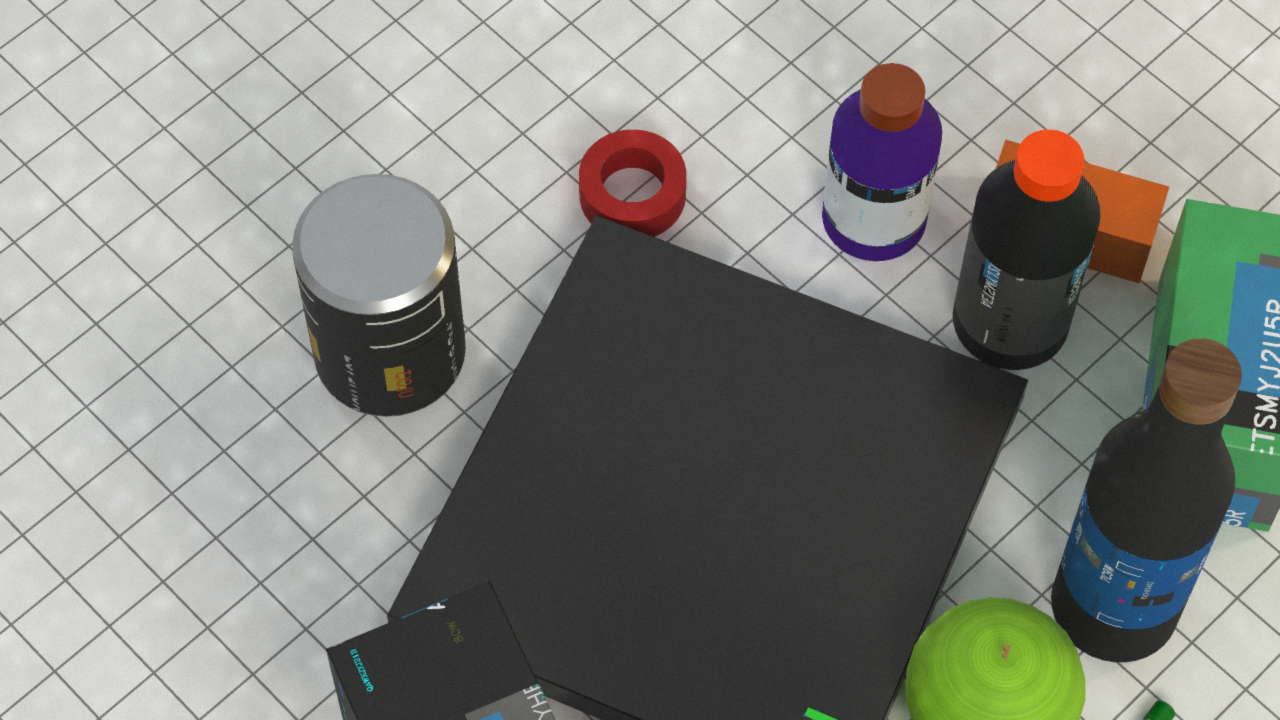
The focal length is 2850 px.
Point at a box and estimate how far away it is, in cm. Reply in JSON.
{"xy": [717, 492], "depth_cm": 133.4}
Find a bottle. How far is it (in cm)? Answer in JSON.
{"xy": [1150, 511], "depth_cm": 118.7}
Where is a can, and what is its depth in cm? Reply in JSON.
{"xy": [381, 294], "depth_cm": 128.1}
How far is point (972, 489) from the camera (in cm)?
133.6
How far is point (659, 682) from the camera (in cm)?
128.9
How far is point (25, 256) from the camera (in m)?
1.417
